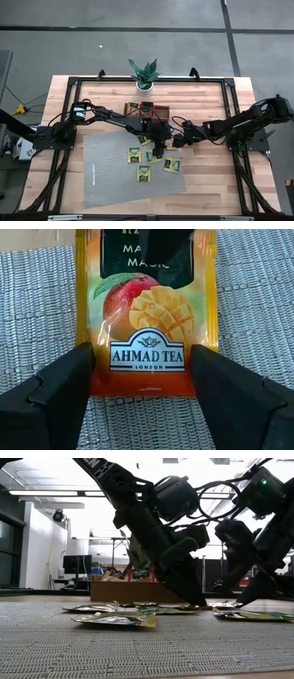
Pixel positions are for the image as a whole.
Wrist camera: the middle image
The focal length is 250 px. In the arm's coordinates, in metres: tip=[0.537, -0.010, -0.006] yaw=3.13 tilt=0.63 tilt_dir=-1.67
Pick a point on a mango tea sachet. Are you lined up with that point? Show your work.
Mango tea sachet: at (143, 327)
Going straight down, the gripper lands at: (145, 357)
Offset right in the image ≈ -0.001 m
Offset up in the image ≈ 0.011 m
Image right, in the arm's axes = (cos(yaw), sin(yaw)) = (cos(3.13), sin(3.13)) = (-1.000, 0.012)
Image up, in the arm's axes = (-sin(yaw), cos(yaw)) = (-0.012, -1.000)
Move = offset right × image right + offset up × image up = -0.001 × (-1.000, 0.012) + 0.011 × (-0.012, -1.000) = (0.001, -0.011) m
New position = tip + move = (0.537, -0.010) + (0.001, -0.011) = (0.538, -0.021) m
Length of the move = √(0.001² + (-0.011)²) = 0.011 m
Lined up (within 0.02 m)? 0.011 < 0.02, so yes
